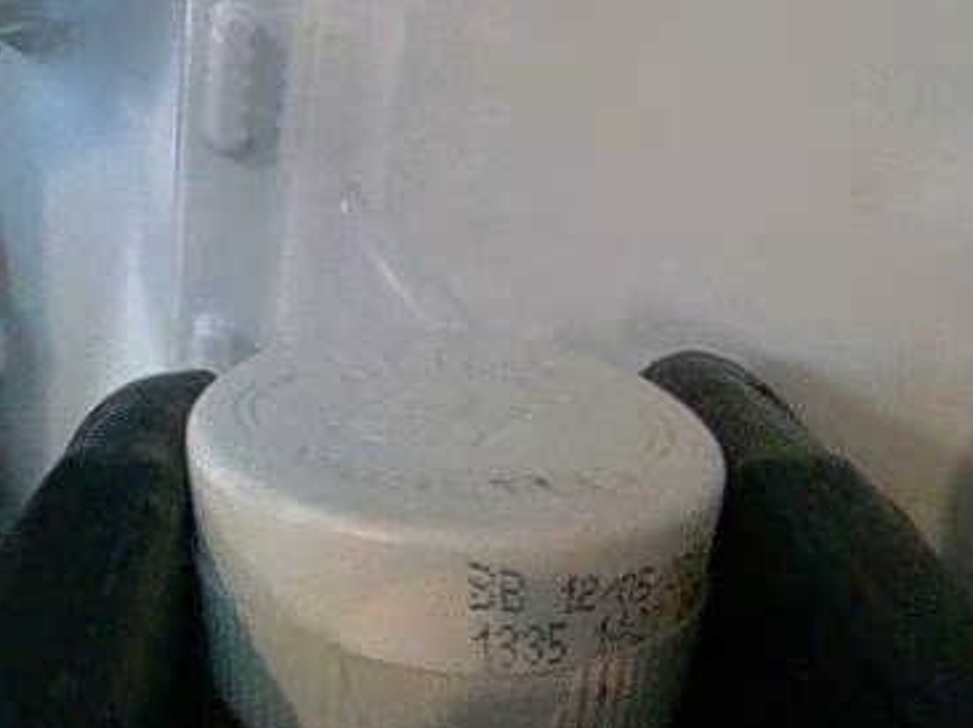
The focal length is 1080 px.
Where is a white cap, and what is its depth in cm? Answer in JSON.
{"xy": [455, 532], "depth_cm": 6.0}
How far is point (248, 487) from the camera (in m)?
0.07
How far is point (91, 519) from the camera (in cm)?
6.7
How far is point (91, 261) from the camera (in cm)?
38.7
